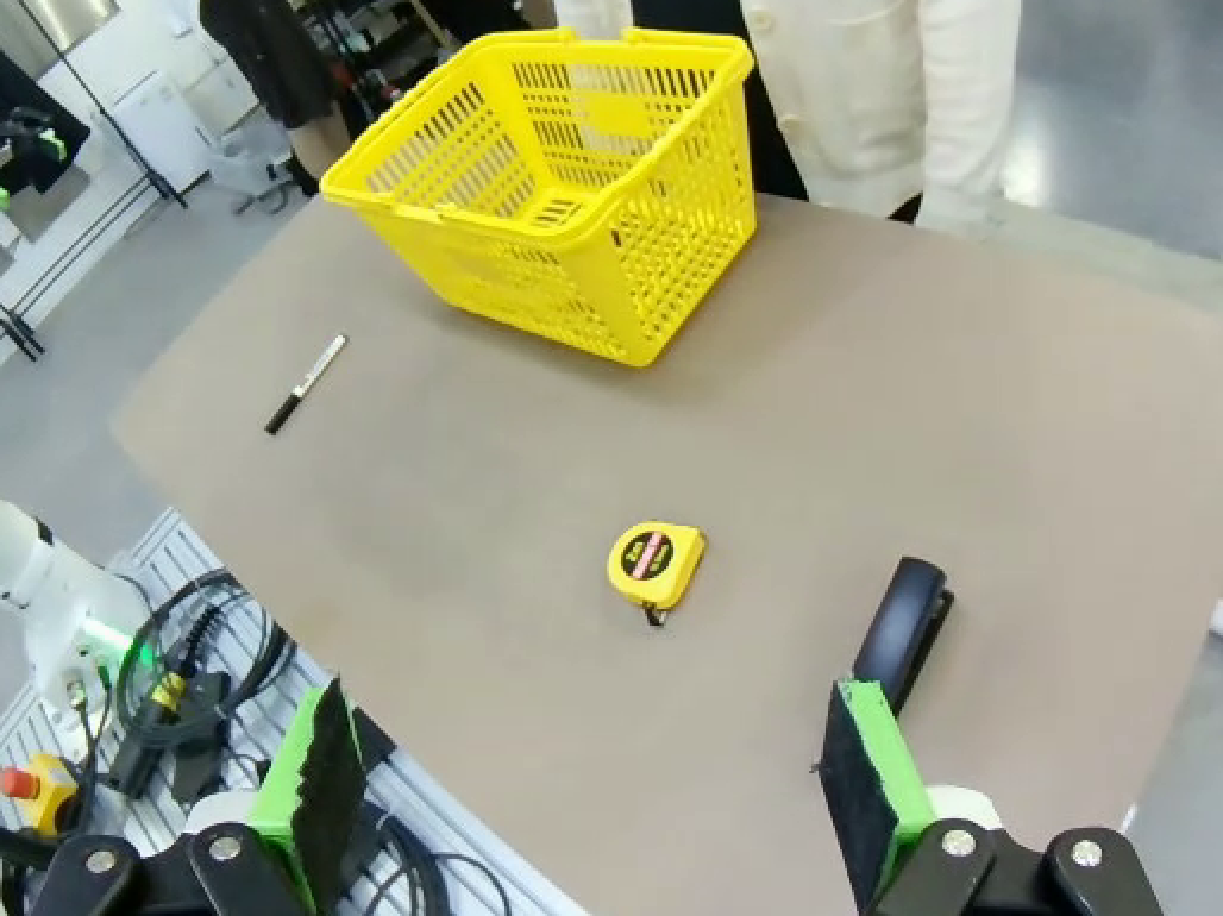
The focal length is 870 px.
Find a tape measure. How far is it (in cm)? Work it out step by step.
Position in the image: (653, 565)
Edges: (633, 600), (672, 523)
Size in pixels = √((672 - 633)² + (600 - 523)²) = 86 px
Actual size ≈ 5.9 cm
Distance = focal length × actual size / size in pixels = 870 × 5.9 / 86 = 59.7 cm
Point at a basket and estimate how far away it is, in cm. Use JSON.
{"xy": [557, 179], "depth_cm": 89.2}
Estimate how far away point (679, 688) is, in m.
0.568
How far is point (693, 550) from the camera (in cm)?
58.4
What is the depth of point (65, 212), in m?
3.620
